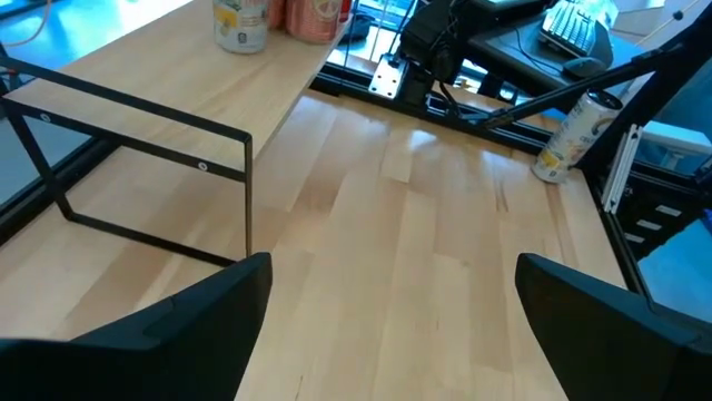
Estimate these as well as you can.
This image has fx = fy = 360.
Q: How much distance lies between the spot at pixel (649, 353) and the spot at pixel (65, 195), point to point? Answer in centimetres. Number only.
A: 46.6
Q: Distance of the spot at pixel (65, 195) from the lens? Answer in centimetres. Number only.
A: 36.5
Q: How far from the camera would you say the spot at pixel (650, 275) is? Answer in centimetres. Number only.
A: 175.0
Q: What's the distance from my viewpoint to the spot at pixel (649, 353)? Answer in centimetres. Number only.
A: 6.3
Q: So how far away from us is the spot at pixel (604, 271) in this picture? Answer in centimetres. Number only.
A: 50.4
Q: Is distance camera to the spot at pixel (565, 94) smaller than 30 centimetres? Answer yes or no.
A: No
